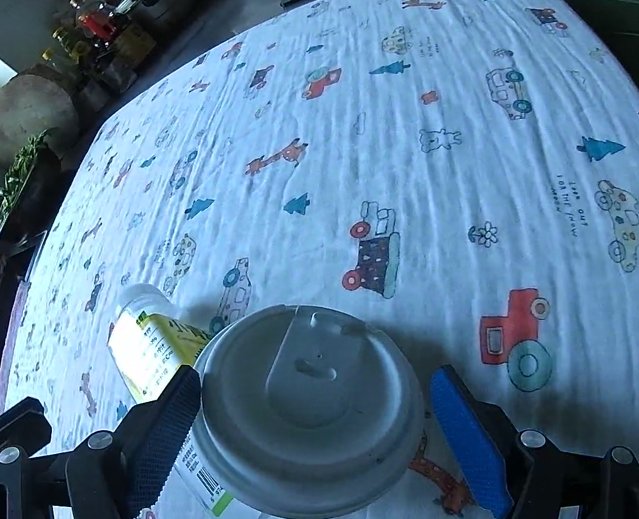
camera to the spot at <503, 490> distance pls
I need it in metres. Around 0.057 metres.
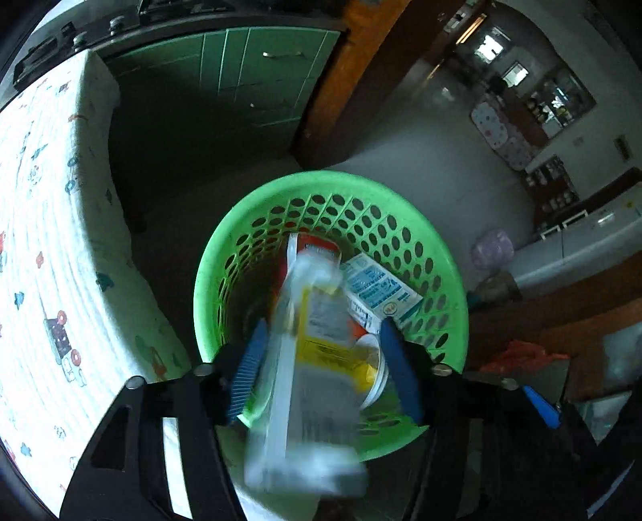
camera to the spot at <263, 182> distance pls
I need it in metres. Around 1.064 metres.
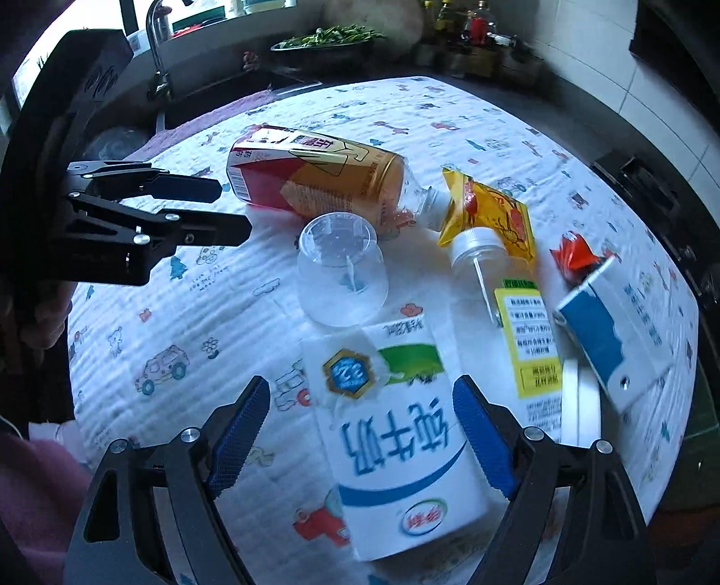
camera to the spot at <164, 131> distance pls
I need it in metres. Around 0.383 metres.
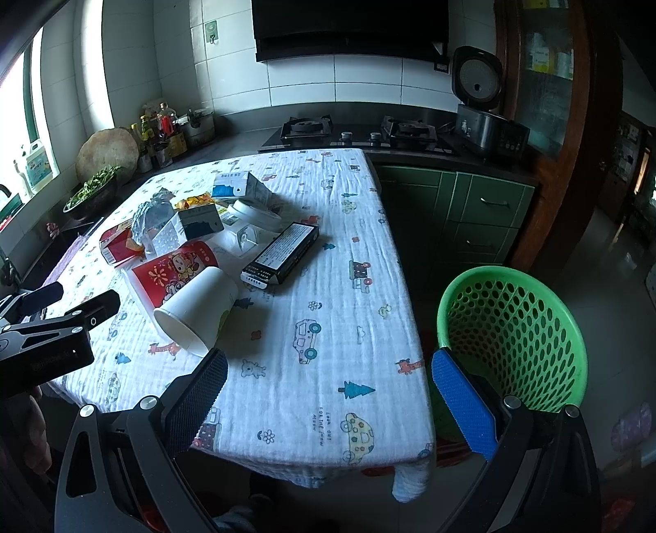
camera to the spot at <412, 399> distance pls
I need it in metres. Around 0.203 metres.
